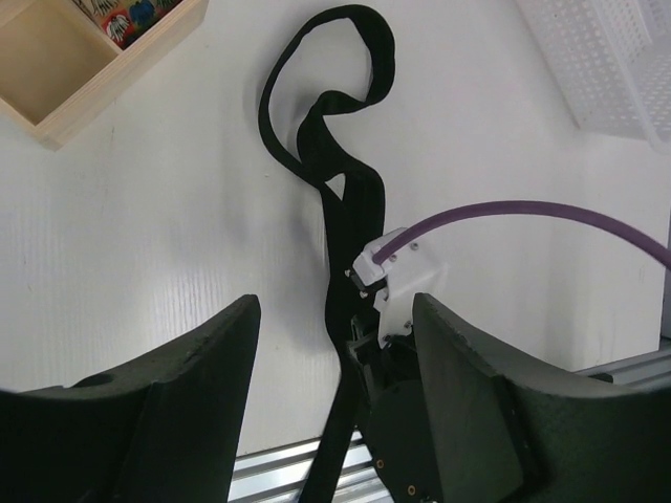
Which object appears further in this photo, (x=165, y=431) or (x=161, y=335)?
(x=161, y=335)

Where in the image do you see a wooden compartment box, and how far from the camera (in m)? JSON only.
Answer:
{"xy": [63, 63], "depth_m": 0.301}

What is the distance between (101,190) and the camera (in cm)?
32.2

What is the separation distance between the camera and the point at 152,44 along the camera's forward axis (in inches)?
11.36

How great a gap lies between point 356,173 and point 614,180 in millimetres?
434

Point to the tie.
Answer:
(320, 147)

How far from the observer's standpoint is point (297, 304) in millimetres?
401

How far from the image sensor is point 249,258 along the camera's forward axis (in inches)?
14.86

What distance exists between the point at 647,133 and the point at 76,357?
60.7 centimetres

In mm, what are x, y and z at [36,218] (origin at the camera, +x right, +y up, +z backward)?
(-229, 28, -307)

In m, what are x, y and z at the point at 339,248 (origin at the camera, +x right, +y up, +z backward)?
(0.000, 0.006, -0.402)

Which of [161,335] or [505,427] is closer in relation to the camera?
[505,427]

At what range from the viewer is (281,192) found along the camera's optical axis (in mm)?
384

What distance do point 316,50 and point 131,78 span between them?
0.17 m

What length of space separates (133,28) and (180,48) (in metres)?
0.06

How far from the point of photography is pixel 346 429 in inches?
16.59

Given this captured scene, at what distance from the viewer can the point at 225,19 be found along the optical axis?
34.9 centimetres

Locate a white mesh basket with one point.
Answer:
(608, 63)

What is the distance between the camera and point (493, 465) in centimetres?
7.5
